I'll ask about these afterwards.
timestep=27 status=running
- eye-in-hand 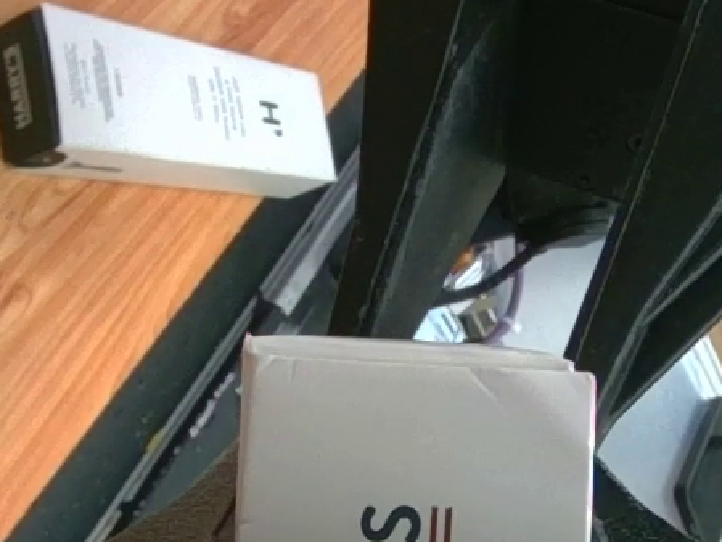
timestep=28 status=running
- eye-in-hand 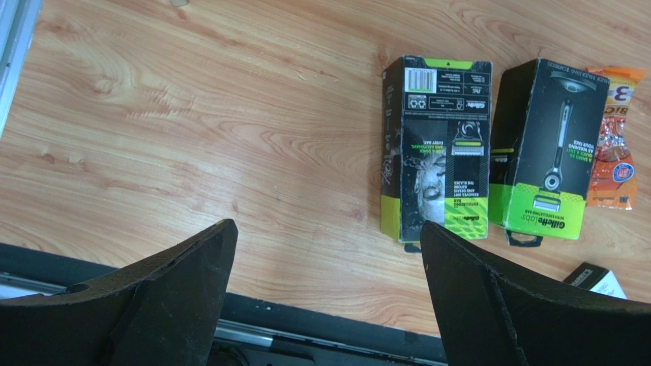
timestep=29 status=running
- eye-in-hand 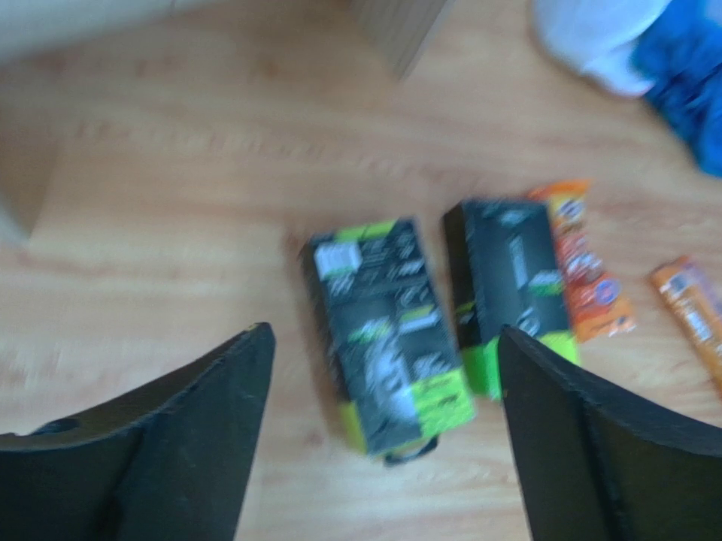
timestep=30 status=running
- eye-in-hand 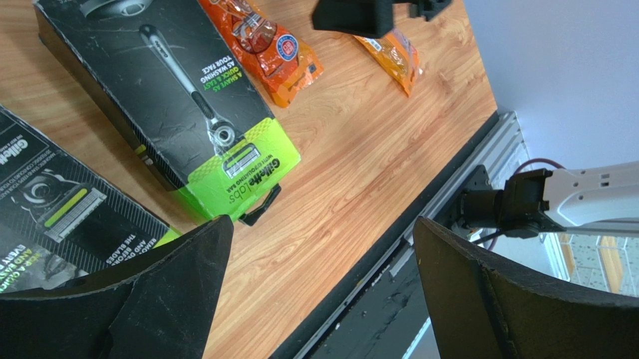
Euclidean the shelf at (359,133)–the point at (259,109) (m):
0.176
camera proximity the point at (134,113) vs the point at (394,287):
point at (134,113)
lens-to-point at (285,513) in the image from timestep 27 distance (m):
0.100
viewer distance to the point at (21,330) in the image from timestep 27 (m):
0.400
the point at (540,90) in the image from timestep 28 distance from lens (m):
0.344
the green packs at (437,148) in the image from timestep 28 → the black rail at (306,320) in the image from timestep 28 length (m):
0.235
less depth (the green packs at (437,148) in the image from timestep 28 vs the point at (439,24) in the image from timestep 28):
green packs at (437,148) in the image from timestep 28
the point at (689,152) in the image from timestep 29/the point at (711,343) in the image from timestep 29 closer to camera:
point at (711,343) in the image from timestep 29
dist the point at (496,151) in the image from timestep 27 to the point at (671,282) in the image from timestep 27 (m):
0.054
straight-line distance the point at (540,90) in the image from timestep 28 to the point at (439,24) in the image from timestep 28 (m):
0.132
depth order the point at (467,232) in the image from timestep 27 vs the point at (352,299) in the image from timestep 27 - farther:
point at (467,232) in the image from timestep 27
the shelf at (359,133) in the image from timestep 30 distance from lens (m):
0.418
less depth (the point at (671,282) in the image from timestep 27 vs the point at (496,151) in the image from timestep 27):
point at (671,282) in the image from timestep 27
